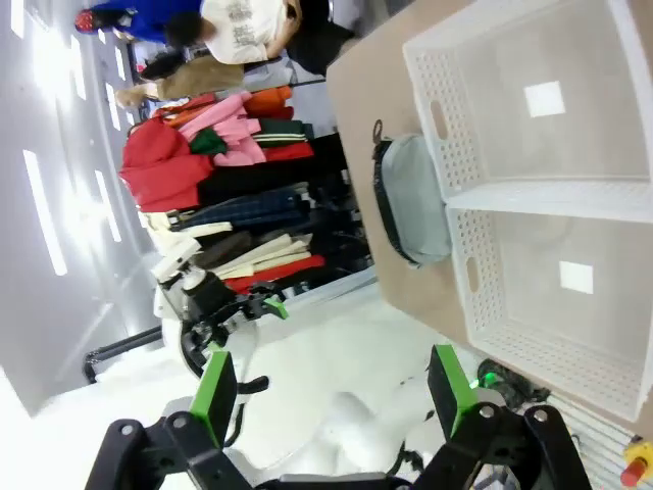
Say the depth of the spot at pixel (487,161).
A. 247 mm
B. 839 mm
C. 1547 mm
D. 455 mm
D. 455 mm
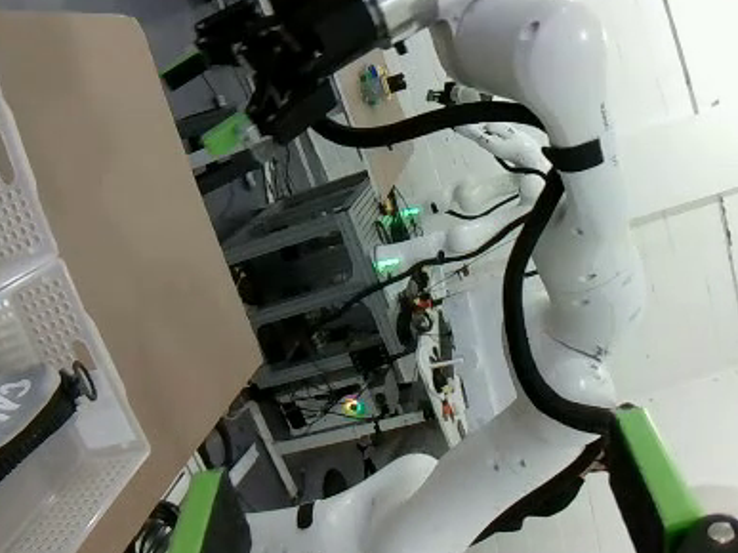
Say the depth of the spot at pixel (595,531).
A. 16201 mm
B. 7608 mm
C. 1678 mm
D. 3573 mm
D. 3573 mm
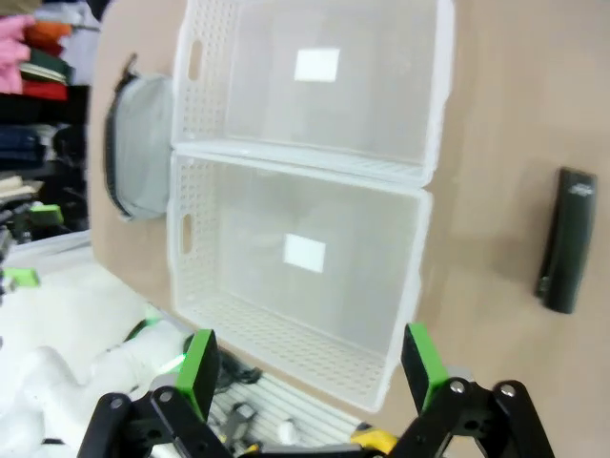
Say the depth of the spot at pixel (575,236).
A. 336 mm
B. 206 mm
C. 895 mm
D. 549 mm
B. 206 mm
